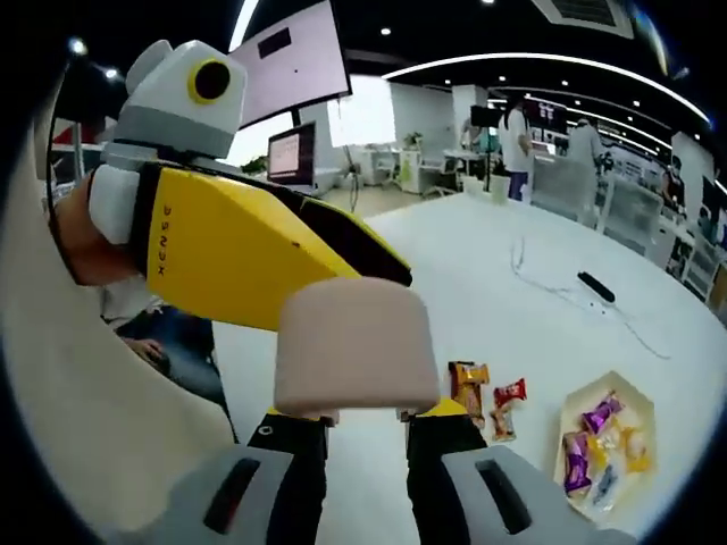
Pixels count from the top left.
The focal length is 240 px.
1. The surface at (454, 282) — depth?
17.4 in
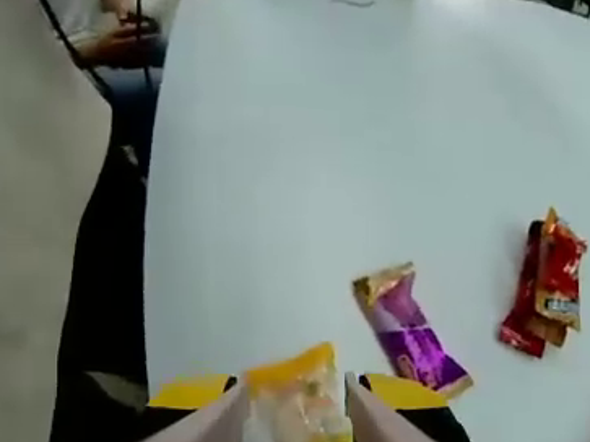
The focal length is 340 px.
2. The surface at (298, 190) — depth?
11.2 in
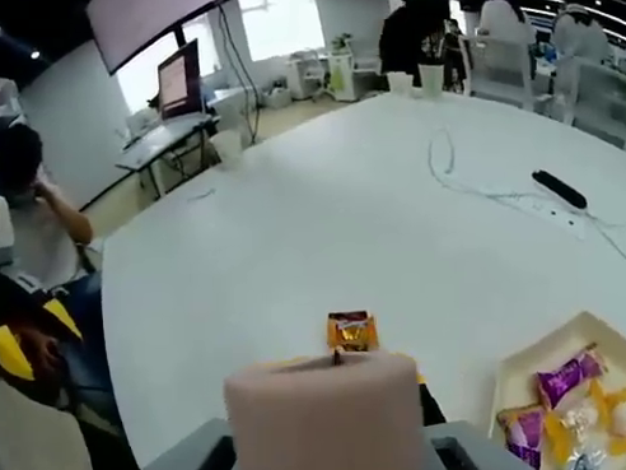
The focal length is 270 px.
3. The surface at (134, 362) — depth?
10.0 in
